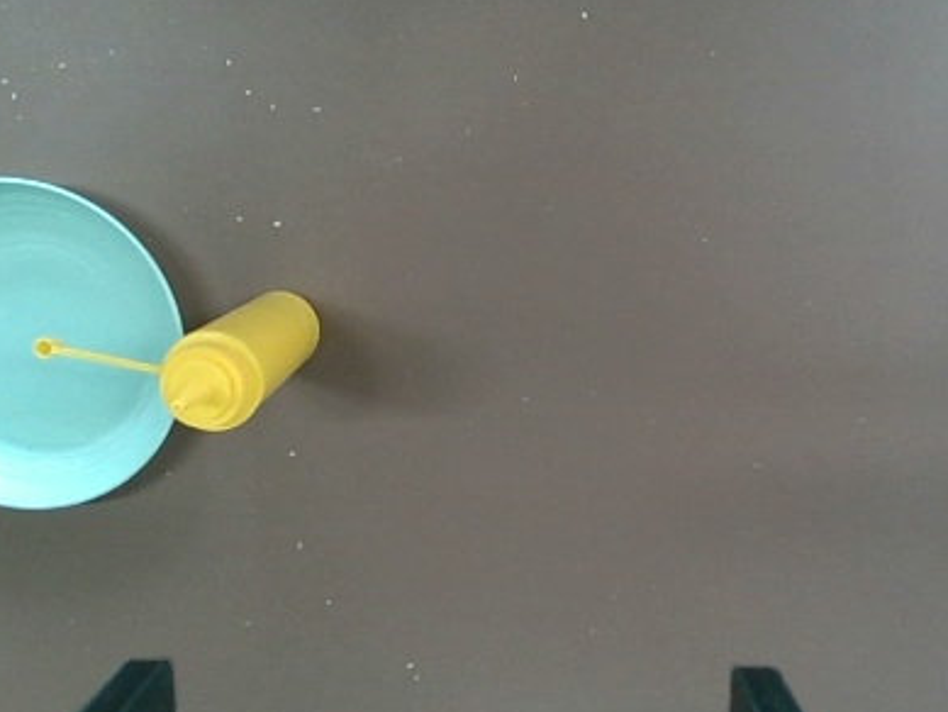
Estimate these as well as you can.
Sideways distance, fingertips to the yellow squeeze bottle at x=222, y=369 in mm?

left by 123 millimeters

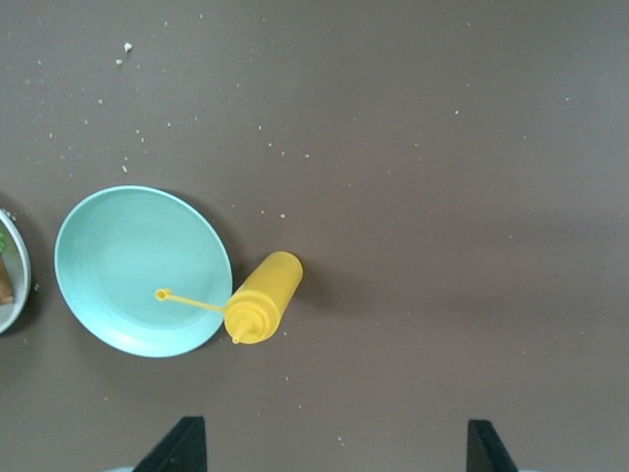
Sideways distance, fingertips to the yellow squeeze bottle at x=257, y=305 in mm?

left by 82 millimeters

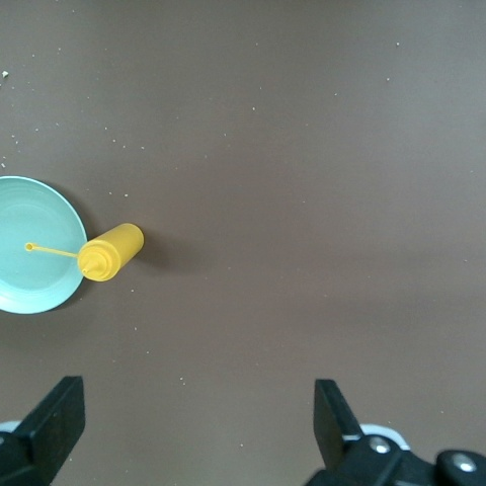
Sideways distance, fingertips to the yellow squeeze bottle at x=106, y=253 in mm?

left by 121 millimeters

